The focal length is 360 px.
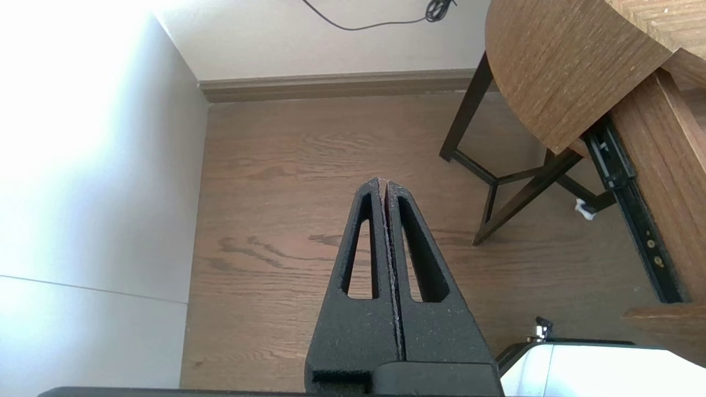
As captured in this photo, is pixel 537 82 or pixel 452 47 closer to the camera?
pixel 537 82

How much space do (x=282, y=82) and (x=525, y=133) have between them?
1.996 ft

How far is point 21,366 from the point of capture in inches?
15.57

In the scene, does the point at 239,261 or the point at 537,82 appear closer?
the point at 537,82

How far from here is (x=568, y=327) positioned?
730 millimetres

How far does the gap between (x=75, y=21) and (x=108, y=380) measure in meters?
0.52

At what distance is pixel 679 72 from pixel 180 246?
795mm

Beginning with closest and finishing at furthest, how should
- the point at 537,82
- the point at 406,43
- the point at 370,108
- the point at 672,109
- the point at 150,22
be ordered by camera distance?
the point at 672,109, the point at 537,82, the point at 150,22, the point at 406,43, the point at 370,108

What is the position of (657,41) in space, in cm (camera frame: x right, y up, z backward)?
(21.1, 11.1, -24.8)

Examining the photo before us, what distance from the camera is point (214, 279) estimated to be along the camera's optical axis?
78.5 cm

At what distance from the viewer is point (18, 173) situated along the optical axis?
396 mm

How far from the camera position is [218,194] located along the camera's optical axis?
84.9cm

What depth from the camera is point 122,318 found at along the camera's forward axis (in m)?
0.56

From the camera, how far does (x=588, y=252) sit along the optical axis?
0.78 metres

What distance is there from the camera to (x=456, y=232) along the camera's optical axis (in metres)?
0.81

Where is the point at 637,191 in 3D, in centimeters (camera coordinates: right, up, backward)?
(25.4, 0.9, -31.7)

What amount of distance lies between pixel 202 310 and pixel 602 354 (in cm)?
71.8

